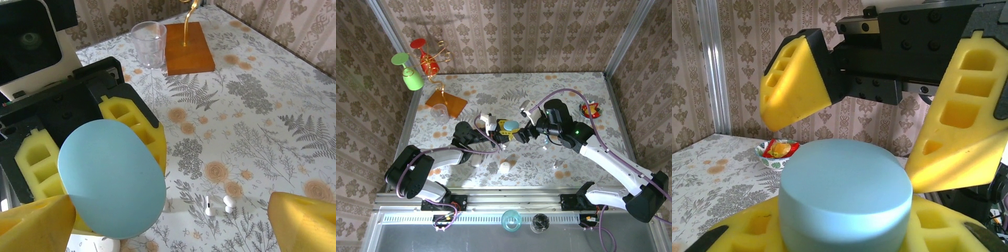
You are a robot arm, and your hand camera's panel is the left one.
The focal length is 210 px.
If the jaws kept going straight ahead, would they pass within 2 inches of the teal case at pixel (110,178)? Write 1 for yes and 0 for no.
1
